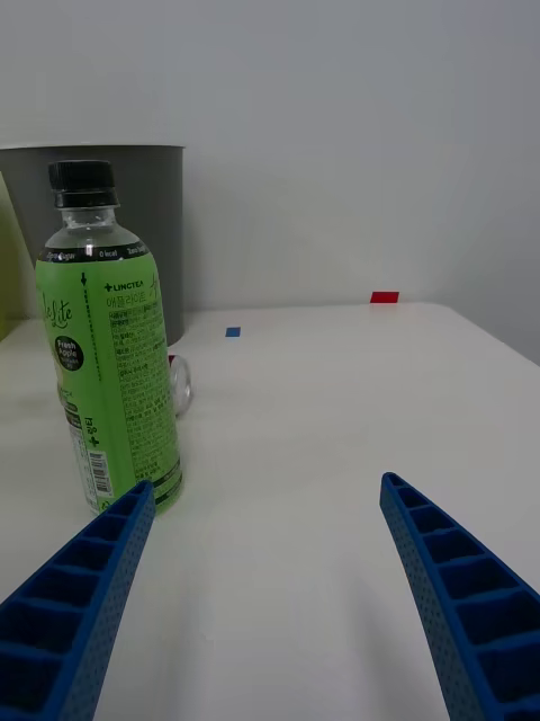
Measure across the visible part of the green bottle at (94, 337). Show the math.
Physical size ~ 6.1 cm
Opposite edges: (50, 347), (164, 323)
Size in the image = sqrt((164 - 50)**2 + (347 - 323)**2) = 116 px
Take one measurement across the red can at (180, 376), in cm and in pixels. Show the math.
Physical size ~ 5.3 cm
Opposite edges: (178, 355), (184, 412)
Size in the image = sqrt((184 - 178)**2 + (412 - 355)**2) = 57 px
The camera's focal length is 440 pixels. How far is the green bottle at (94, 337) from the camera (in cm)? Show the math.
Distance = focal length * physical size / size in the image = 440 * 6.1 / 116 = 23.1 cm
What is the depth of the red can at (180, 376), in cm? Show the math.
Distance = focal length * physical size / size in the image = 440 * 5.3 / 57 = 40.9 cm
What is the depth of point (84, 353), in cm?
22.4
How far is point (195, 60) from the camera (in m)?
0.539
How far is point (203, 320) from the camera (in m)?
0.645
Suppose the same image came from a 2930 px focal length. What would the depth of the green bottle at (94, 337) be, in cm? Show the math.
Distance = focal length * physical size / size in the image = 2930 * 6.1 / 116 = 154.1 cm
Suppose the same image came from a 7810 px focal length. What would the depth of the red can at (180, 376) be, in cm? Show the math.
Distance = focal length * physical size / size in the image = 7810 * 5.3 / 57 = 726.2 cm
